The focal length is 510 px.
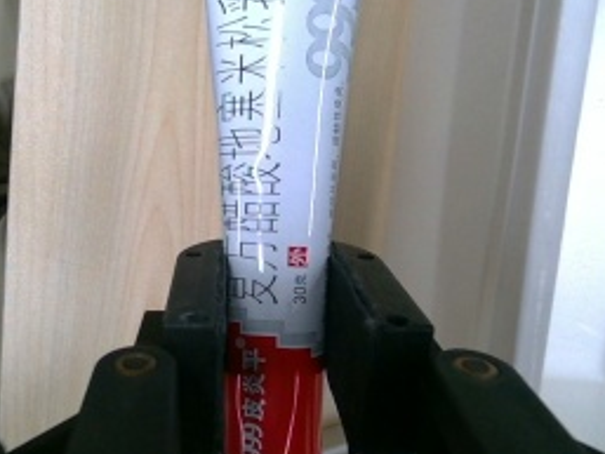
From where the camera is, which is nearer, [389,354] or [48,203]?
[389,354]

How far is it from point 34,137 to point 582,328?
27.9 cm

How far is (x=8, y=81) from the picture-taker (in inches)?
11.43

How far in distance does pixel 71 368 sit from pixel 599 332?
259 millimetres

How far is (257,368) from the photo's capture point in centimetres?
9.2

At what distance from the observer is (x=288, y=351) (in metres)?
0.092

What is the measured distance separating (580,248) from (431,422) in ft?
0.753

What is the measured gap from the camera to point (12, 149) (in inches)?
8.47

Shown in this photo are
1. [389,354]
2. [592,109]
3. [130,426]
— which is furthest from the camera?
[592,109]

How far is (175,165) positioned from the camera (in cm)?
23.0

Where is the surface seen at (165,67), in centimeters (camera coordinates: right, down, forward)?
(-6.2, -7.2, 22.6)

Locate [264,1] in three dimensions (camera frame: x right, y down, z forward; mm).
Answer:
(-6, -36, 82)

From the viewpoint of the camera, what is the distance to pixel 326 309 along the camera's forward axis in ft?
0.318

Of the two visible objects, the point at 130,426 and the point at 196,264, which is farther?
the point at 196,264

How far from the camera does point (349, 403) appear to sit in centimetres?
8.3

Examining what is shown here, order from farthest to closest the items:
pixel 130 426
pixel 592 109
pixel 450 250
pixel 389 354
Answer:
1. pixel 592 109
2. pixel 450 250
3. pixel 389 354
4. pixel 130 426

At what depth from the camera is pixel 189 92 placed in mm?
229

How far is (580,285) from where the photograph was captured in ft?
0.895

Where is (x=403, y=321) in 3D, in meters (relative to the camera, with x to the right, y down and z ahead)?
(0.014, 0.014, 0.078)

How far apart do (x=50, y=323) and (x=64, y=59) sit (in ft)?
0.396

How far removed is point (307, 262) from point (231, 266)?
0.53 inches

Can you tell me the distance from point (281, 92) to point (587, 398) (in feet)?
0.870
